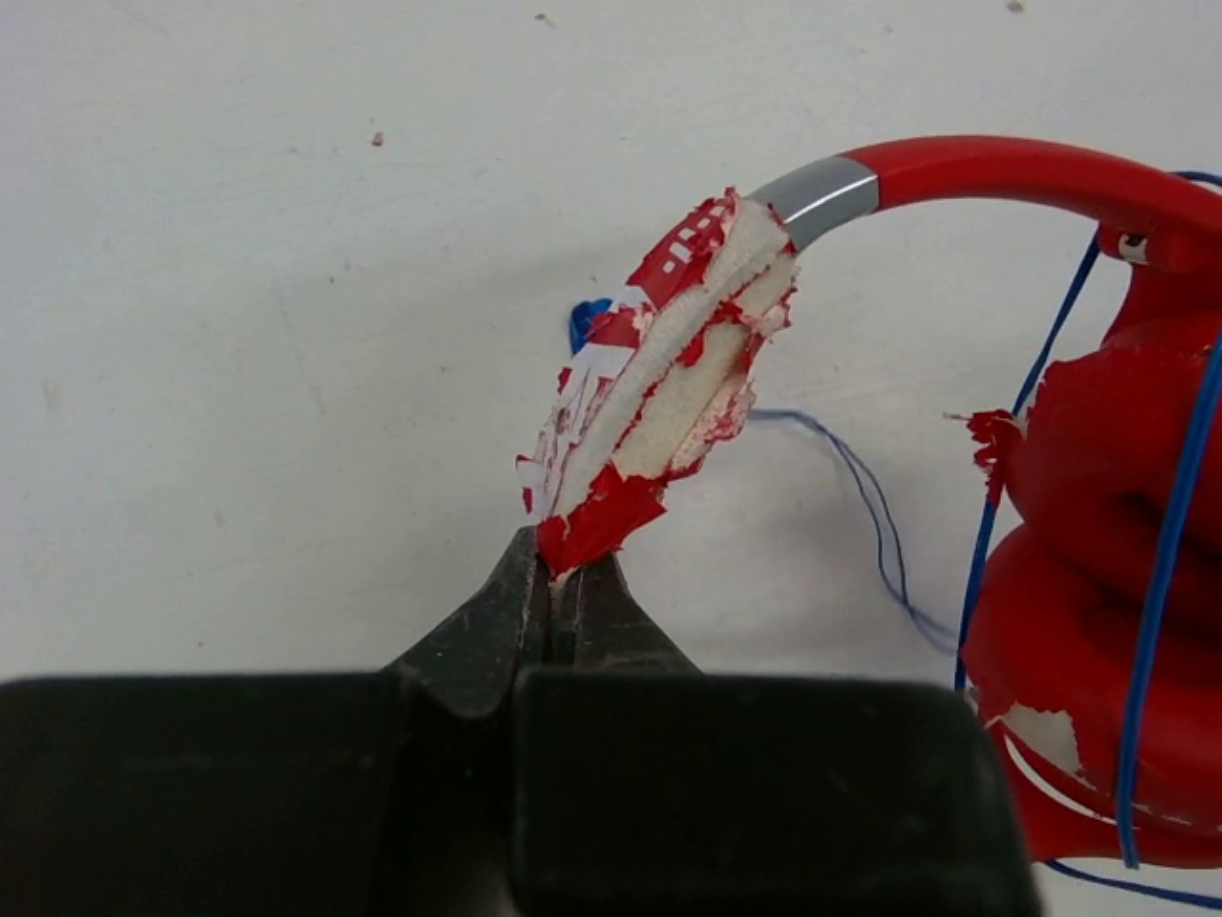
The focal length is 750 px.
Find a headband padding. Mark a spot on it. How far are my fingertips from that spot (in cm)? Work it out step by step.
Where the fingertips would meet: at (569, 550), depth ≈ 14.9 cm
Headband padding: at (669, 381), depth ≈ 11.2 cm
Ahead = object depth − fingertip depth = 11.2 − 14.9 = -3.7 cm
Right of the fingertips ≈ 1.6 cm
Down from the fingertips ≈ -2.9 cm
Distance = √(ahead² + right² + down²) = √((-3.7)² + 1.6² + (-2.9)²) = 5.0 cm
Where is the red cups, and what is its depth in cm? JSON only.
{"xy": [1108, 574], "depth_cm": 14.9}
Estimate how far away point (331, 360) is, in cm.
31.9
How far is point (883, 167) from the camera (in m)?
0.109
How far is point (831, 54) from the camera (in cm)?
32.4
